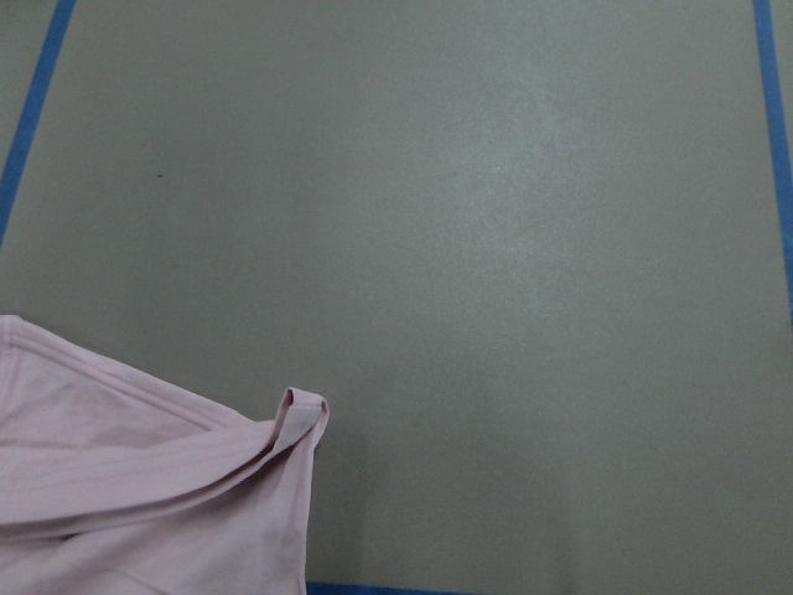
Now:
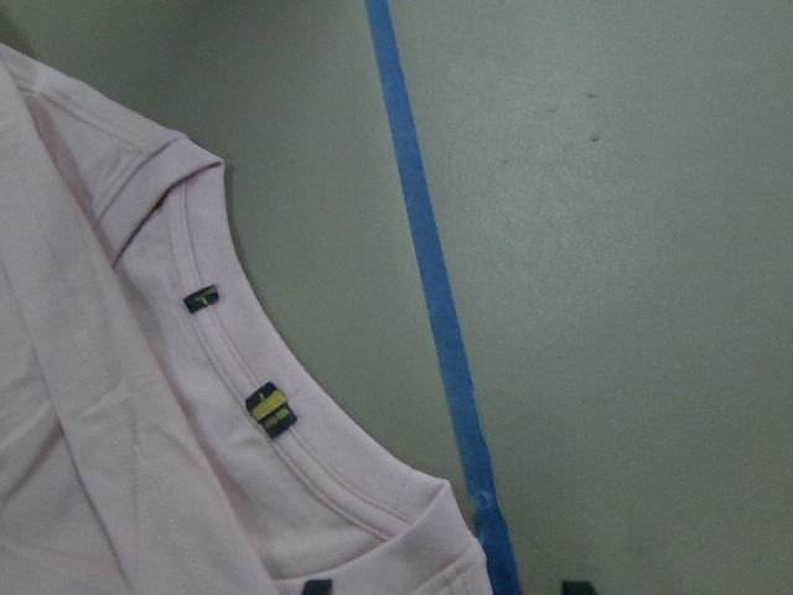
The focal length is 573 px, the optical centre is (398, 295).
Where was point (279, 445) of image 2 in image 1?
out of view
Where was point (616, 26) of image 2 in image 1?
[226, 91]
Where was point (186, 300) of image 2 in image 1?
out of view
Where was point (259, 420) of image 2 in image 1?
out of view
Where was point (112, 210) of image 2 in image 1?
out of view
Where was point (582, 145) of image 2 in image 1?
[148, 178]
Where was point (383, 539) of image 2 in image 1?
out of view
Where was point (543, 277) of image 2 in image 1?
[66, 268]
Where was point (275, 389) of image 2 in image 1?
out of view
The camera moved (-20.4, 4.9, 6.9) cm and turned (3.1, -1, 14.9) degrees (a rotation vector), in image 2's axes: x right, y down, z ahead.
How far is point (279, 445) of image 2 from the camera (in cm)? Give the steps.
In image 1: out of view, so can't triangulate
Estimated depth ≈ 19.2 cm
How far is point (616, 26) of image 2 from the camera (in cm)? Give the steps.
In image 1: (226, 91)
Lens distortion: small
Without the rotation = (226, 91) rotated by (-3.1, 1, -14.9) degrees = (198, 174)
Disparity in x = 198 − 616 = -418 px
Pixels from centre = 198 − 398 = -200 px
Depth = (focal length × move right − pixels from centre × move ahead) ÷ disparity = (573 × (-20.4) − (-200) × 6.9) ÷ (-418) = (-11689.2 − (-1380)) ÷ (-418) = -10309.2 ÷ (-418) = 24.7 cm
